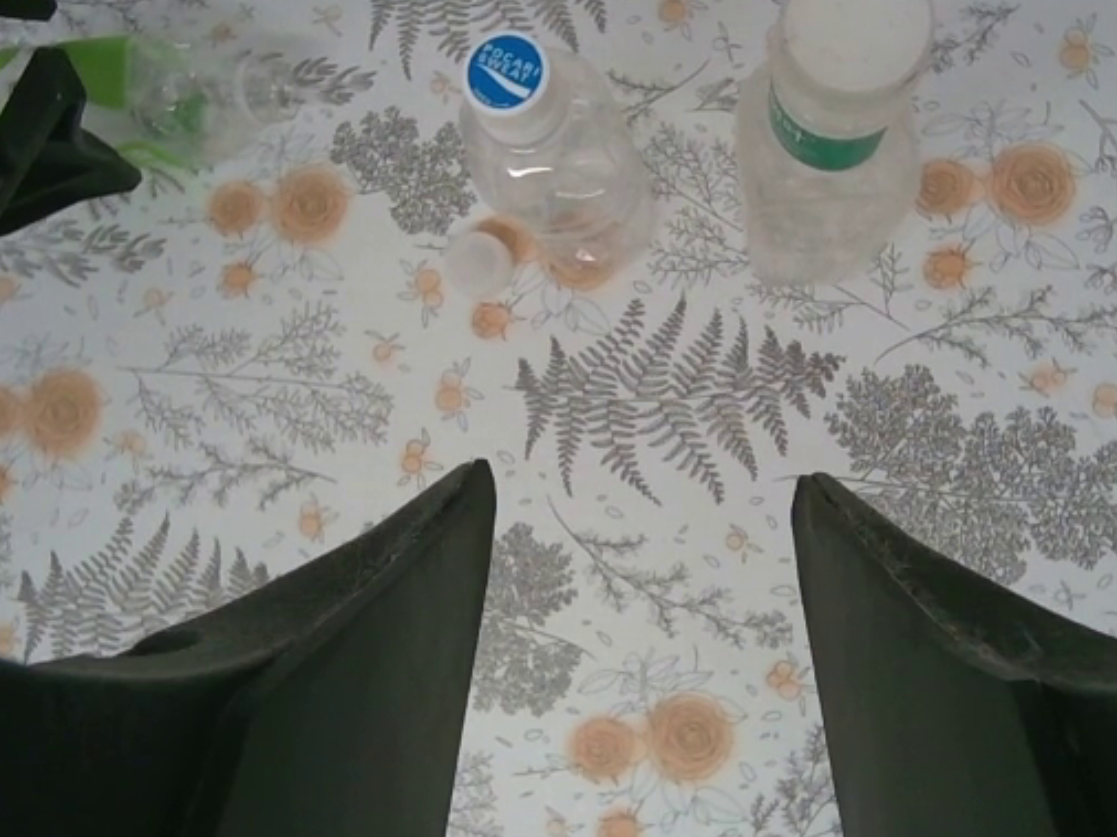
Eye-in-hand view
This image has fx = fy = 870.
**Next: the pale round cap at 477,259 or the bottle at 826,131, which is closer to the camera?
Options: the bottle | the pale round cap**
the bottle

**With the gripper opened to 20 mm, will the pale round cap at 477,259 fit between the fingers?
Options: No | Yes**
No

